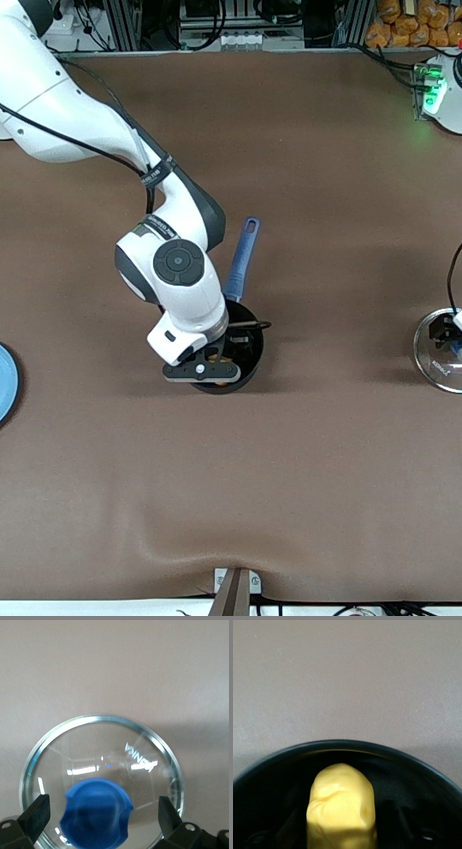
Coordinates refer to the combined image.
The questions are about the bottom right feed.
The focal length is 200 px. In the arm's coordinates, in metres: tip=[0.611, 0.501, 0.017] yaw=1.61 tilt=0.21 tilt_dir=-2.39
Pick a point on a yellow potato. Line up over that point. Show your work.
Yellow potato: pixel (341, 808)
Where the gripper would land: (349, 812)
Gap right in the image ≈ 0.005 m (measured parallel to the ground, though from here the point appears left of the landing spot)
Gap up in the image ≈ 0.018 m
Image right, in the arm's axes = (cos(yaw), sin(yaw)) = (cos(1.61), sin(1.61)) = (-0.039, 0.999)
Image up, in the arm's axes = (-sin(yaw), cos(yaw)) = (-0.999, -0.039)
Move = gap right × image right + gap up × image up = 0.005 × (-0.039, 0.999) + 0.018 × (-0.999, -0.039) = (-0.018, 0.004) m
New position = tip + move = (0.611, 0.501) + (-0.018, 0.004) = (0.593, 0.505) m
Length of the move = √((-0.018)² + 0.004²) = 0.018 m
Lined up before the move (within 0.02 m)? 0.018 < 0.02, so yes
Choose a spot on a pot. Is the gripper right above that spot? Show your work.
Pot: pixel (254, 791)
Where the gripper would land: (349, 812)
Gap right in the image ≈ -0.052 m
Gap up in the image ≈ 0.027 m
Image right, in the arm's axes = (cos(yaw), sin(yaw)) = (cos(1.61), sin(1.61)) = (-0.039, 0.999)
Image up, in the arm's axes = (-sin(yaw), cos(yaw)) = (-0.999, -0.039)
Move = gap right × image right + gap up × image up = -0.052 × (-0.039, 0.999) + 0.027 × (-0.999, -0.039) = (-0.025, -0.053) m
New position = tip + move = (0.611, 0.501) + (-0.025, -0.053) = (0.586, 0.448) m
Length of the move = √((-0.025)² + (-0.053)²) = 0.059 m
Lined up (within 0.02 m)? 0.059 ≥ 0.02, so no
